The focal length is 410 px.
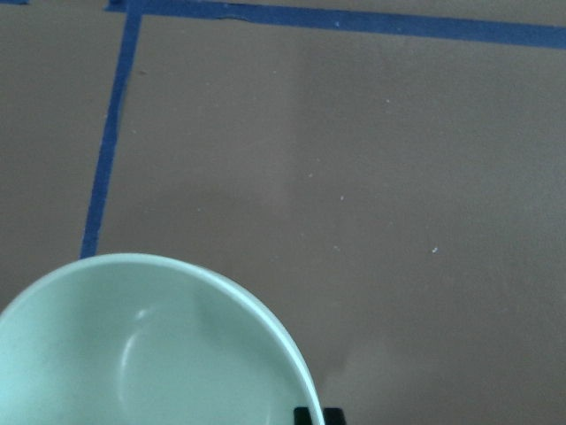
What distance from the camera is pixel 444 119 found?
192 millimetres

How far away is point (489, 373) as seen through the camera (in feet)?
0.60

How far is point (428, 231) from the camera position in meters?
0.19

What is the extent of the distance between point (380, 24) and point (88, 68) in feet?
0.53

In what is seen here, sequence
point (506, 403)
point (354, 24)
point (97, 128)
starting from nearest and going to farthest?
point (506, 403) → point (354, 24) → point (97, 128)

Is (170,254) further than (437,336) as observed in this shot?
Yes

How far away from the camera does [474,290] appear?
185 millimetres

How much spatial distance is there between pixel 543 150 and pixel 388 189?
0.07 m

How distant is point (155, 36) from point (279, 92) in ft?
0.26

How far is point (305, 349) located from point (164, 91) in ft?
0.50

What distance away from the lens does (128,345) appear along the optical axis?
0.634 ft

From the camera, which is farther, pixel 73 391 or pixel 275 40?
pixel 275 40

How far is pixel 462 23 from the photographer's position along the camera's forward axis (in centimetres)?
19.2

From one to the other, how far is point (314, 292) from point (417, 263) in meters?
0.05

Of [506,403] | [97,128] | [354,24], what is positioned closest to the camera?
[506,403]

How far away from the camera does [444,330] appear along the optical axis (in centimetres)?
18.6

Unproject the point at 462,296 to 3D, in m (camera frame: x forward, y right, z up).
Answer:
(0.186, 0.081, -0.039)

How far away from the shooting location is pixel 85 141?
0.23 metres

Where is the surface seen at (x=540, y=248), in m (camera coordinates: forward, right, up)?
(0.180, 0.113, -0.016)

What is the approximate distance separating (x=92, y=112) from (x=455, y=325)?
8.62 inches

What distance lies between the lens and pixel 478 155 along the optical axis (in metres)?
0.19

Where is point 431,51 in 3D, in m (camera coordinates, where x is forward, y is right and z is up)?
(0.194, 0.070, 0.076)
